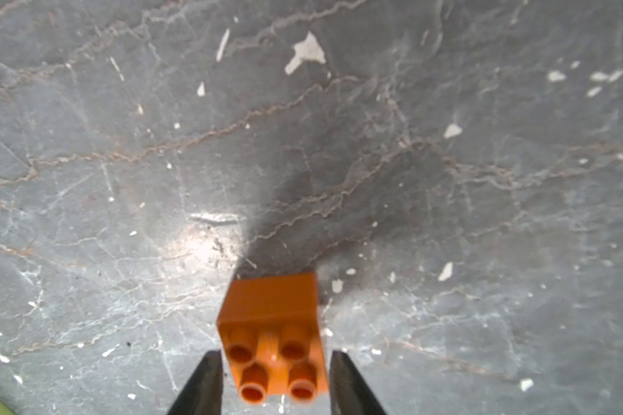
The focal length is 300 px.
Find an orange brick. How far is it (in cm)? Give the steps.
Position in the image: (267, 318)
Opposite edges: (223, 346), (319, 336)
Size in pixels = sqrt((319 - 223)^2 + (346 - 336)^2) = 97 px
Physical size ≈ 3.0 cm
Depth = focal length * physical size / size in pixels = 300 * 3.0 / 97 = 9.3 cm
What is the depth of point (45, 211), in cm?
10.7
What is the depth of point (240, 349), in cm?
9.7
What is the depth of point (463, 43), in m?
0.078
